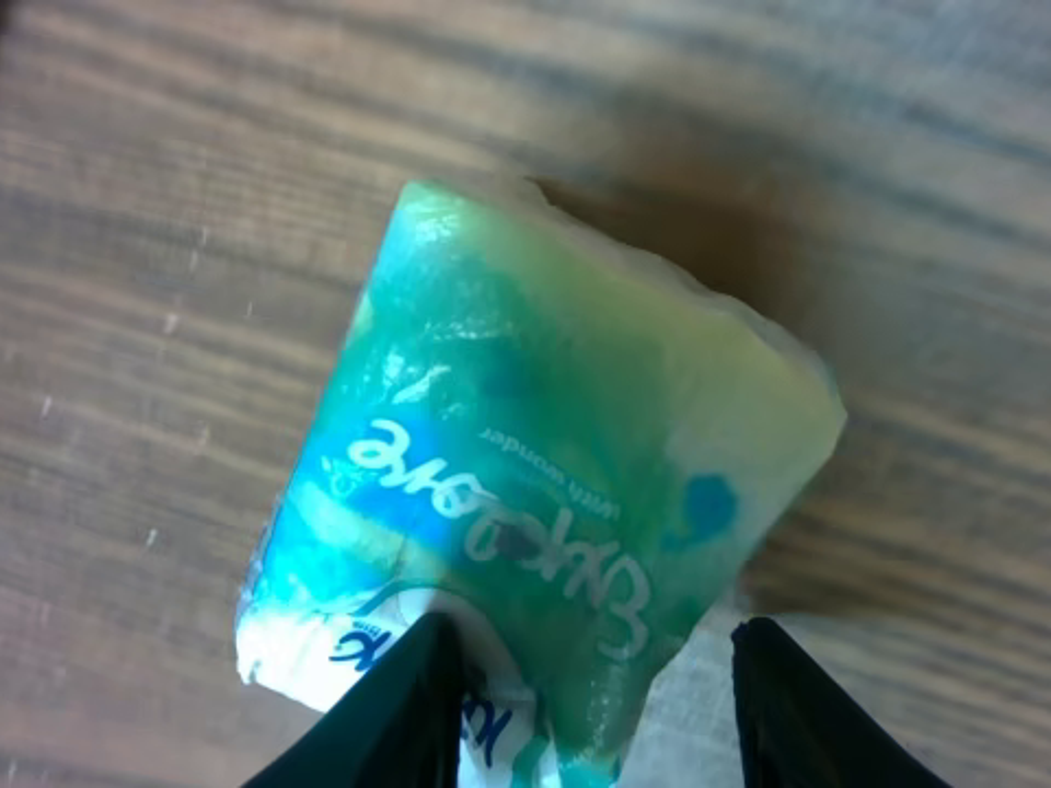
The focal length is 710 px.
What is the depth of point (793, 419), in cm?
8.0
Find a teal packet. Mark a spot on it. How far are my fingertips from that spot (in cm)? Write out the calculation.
Where the fingertips would meet: pixel (618, 651), depth ≈ 9.5 cm
Teal packet: pixel (574, 430), depth ≈ 7.8 cm
Ahead = object depth − fingertip depth = 7.8 − 9.5 = -1.7 cm
Right of the fingertips ≈ -0.5 cm
Down from the fingertips ≈ -3.1 cm
Total distance = √(ahead² + right² + down²) = √((-1.7)² + (-0.5)² + (-3.1)²) = 3.6 cm
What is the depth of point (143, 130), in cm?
10.1
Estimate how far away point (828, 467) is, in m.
0.10
